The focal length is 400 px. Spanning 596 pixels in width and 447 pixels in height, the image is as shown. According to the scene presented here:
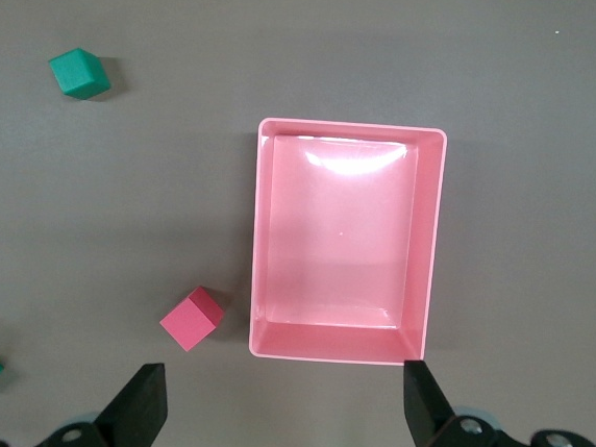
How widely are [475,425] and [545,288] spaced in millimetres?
629

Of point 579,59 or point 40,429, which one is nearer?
point 579,59

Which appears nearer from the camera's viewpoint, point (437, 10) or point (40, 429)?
point (437, 10)

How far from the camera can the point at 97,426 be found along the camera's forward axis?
116 millimetres

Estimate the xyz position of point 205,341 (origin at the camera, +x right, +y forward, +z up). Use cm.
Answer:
(-14.9, 66.0, -19.1)

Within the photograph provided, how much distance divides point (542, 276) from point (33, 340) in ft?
2.721

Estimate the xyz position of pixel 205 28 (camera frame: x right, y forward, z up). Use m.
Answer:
(-0.135, 0.591, 0.286)

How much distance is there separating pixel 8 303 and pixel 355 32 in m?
0.693

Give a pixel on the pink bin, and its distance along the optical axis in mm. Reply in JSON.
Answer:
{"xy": [344, 242], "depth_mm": 626}

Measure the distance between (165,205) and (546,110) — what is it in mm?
596

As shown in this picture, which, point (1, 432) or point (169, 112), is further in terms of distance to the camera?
point (1, 432)

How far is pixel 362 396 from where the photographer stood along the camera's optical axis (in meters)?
0.663

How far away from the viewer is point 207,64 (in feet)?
1.962

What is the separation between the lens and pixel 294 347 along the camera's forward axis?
1.898 feet

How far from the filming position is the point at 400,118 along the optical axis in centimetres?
59.6

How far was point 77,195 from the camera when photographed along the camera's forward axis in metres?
0.635

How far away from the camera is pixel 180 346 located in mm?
663

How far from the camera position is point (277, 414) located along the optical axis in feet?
2.211
